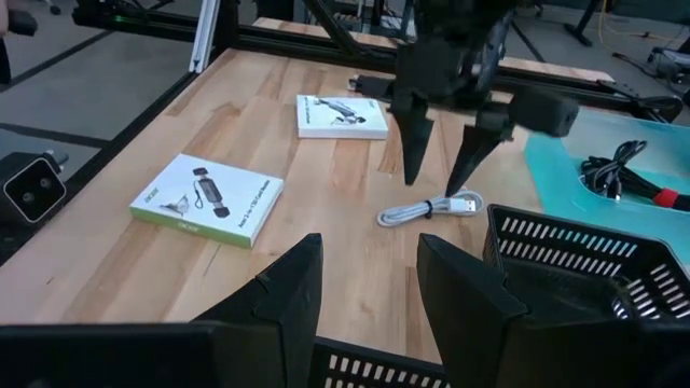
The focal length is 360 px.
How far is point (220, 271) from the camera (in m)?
0.293
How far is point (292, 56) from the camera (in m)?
0.625
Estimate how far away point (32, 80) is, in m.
2.178
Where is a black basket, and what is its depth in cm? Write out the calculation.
Location: (585, 252)
Edge pixels: (580, 298), (597, 226)
Size in the image = √((597 - 580)² + (298 - 226)²) = 74 px
True size ≈ 6.6 cm
Depth = focal length · true size / size in the image = 360 · 6.6 / 74 = 32.1 cm
